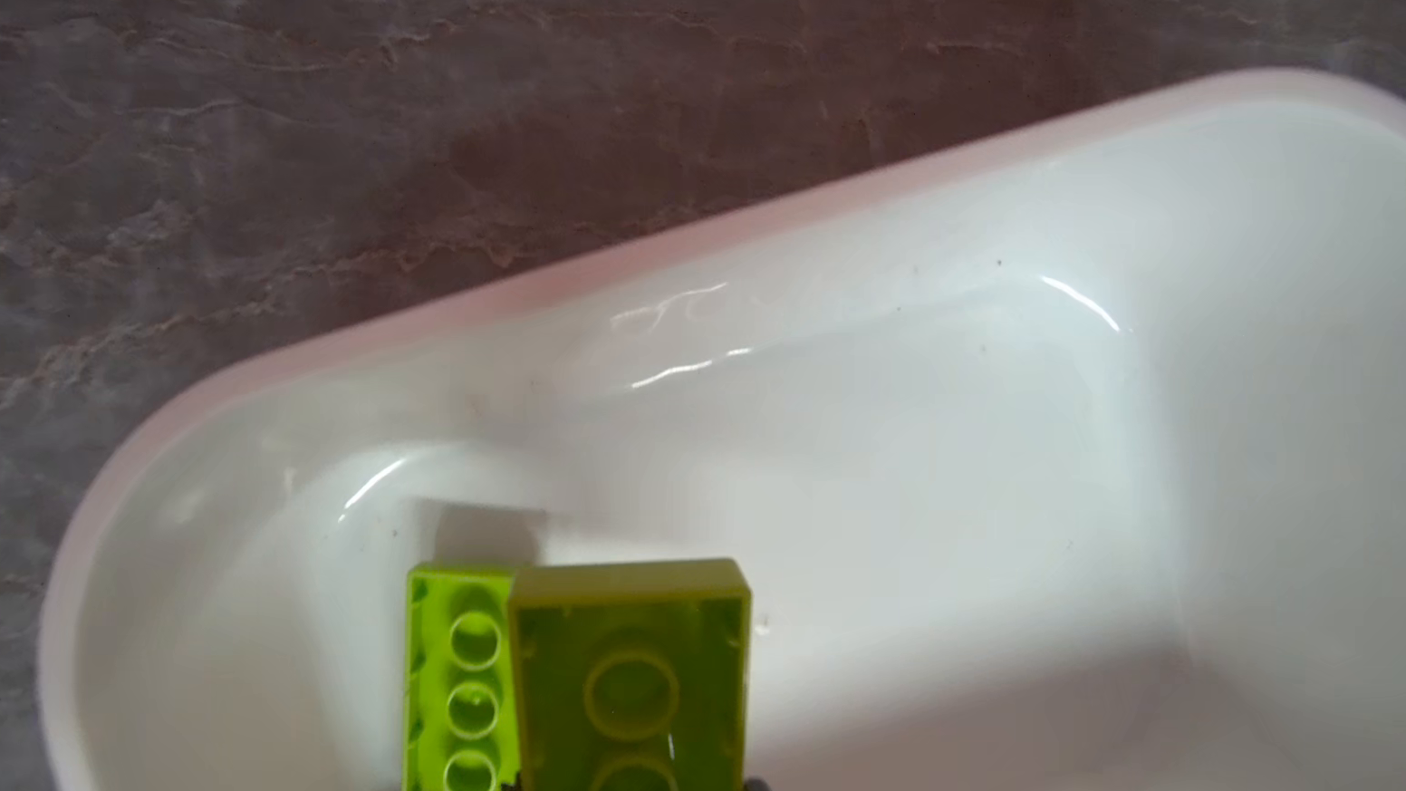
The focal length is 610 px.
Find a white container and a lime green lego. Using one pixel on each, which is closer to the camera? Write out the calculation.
White container: at (1070, 408), depth ≈ 15.8 cm
Lime green lego: at (630, 638), depth ≈ 8.0 cm
Comparison: 8.0 < 15.8
Closer: lime green lego
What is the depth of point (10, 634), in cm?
15.8
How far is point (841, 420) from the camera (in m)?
0.15
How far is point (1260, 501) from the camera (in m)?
0.14
